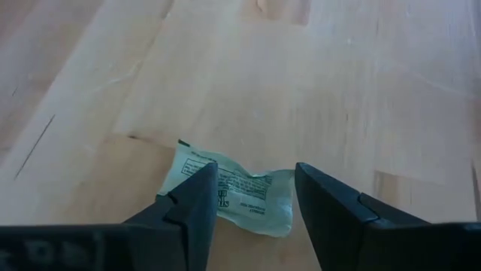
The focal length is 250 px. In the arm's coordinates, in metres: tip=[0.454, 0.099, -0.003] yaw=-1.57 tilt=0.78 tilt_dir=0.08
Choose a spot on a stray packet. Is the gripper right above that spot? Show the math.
Stray packet: at (254, 203)
Spot straight below the gripper: (262, 176)
Error right in the picture ≈ -0.004 m
Error up in the picture ≈ -0.012 m
Picture right, in the arm's axes = (cos(yaw), sin(yaw)) = (cos(-1.57), sin(-1.57)) = (0.001, -1.000)
Picture up, in the arm's axes = (-sin(yaw), cos(yaw)) = (1.000, 0.001)
Move = error right × picture right + error up × picture up = -0.004 × (0.001, -1.000) + (-0.012) × (1.000, 0.001) = (-0.012, 0.004) m
Target = tip + move = (0.454, 0.099) + (-0.012, 0.004) = (0.442, 0.103) m
Distance to move = √((-0.012)² + 0.004²) = 0.013 m
Lined up (within 0.02 m)? 0.013 < 0.02, so yes
